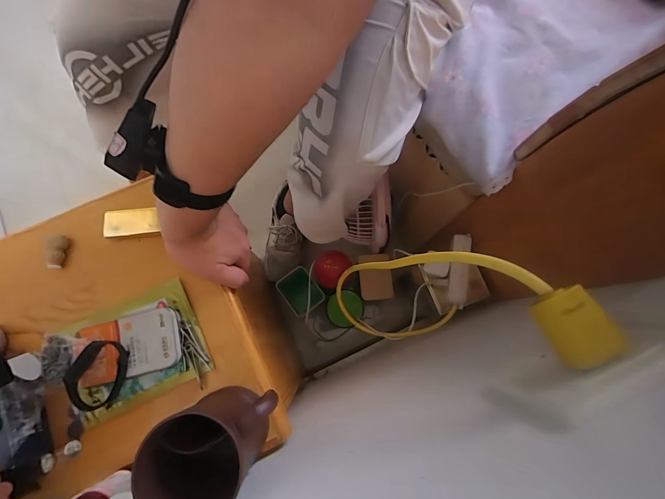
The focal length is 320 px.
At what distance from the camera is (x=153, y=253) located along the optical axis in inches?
15.19

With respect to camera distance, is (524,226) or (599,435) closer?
(599,435)

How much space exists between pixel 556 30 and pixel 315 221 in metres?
0.455

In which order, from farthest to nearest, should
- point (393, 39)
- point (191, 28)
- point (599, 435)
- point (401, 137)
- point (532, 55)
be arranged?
1. point (532, 55)
2. point (401, 137)
3. point (393, 39)
4. point (599, 435)
5. point (191, 28)

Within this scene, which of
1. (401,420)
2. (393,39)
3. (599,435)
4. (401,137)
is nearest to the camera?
(599,435)

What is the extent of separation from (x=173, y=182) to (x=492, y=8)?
562 mm

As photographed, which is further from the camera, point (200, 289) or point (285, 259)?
point (285, 259)

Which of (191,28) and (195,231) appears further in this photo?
(195,231)

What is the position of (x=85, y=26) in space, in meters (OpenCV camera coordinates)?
(-0.348, -0.314, 0.445)

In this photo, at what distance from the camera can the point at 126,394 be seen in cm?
34.6

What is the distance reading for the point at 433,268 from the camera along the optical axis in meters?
0.558

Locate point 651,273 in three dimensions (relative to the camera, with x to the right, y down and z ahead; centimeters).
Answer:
(25.4, 1.9, 25.1)

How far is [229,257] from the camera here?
1.215 ft

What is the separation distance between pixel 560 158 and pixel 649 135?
0.504ft

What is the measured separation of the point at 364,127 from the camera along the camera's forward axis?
0.379 m

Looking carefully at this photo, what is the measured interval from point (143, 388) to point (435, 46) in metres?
0.532

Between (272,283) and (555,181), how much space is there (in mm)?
629

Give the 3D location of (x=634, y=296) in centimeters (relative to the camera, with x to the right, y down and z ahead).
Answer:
(27.5, 4.3, 28.8)

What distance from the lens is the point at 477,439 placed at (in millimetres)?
406

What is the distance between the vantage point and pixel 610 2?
1.613 ft

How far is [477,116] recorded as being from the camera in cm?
42.2

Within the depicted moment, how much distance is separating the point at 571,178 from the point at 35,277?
67.0 centimetres

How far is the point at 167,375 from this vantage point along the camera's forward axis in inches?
13.84
